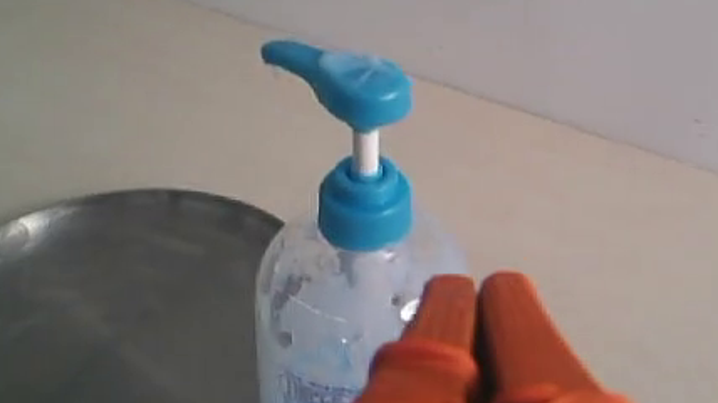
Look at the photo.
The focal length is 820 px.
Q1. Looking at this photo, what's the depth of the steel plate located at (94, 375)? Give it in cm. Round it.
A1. 47 cm or so.

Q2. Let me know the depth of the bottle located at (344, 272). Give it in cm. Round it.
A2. Depth: 30 cm.

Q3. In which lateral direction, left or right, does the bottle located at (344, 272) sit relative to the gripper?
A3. The bottle located at (344, 272)? left.

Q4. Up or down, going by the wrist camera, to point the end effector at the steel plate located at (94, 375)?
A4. Direction: down.

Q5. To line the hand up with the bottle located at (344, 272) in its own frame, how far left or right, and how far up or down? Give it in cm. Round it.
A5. The gripper should go 4 cm to the left and 9 cm down.

